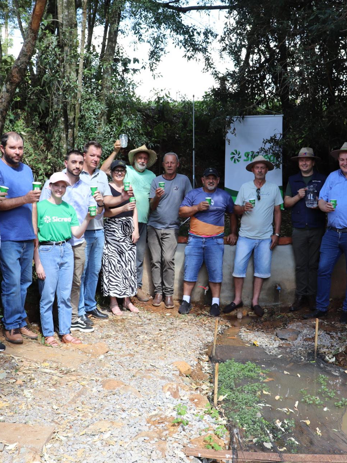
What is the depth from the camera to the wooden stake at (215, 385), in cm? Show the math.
Opposite edges: (216, 362), (215, 406)
Real span across the line of sight: about 37.5 cm
Span in pixels = sqrt((216 - 215)^2 + (406 - 362)^2) = 44 px
Focal length: about 500 px
Distance = focal length * real span / span in pixels = 500 * 37.5 / 44 = 426.1 cm
